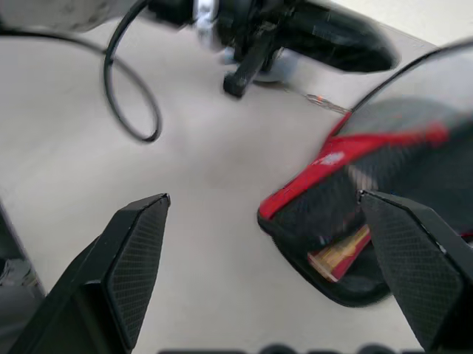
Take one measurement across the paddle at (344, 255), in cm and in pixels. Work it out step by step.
Real size ≈ 4.9 cm
Endpoints: (317, 270), (366, 244)
Size in pixels = √((366 - 317)² + (270 - 244)²) = 55 px
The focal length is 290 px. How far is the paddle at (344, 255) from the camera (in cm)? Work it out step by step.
Depth = focal length · real size / size in pixels = 290 · 4.9 / 55 = 25.8 cm
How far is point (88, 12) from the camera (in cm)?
17.9
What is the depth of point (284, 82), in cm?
37.5
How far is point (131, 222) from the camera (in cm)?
7.5
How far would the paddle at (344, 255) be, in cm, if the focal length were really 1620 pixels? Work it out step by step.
Depth = focal length · real size / size in pixels = 1620 · 4.9 / 55 = 144.3 cm
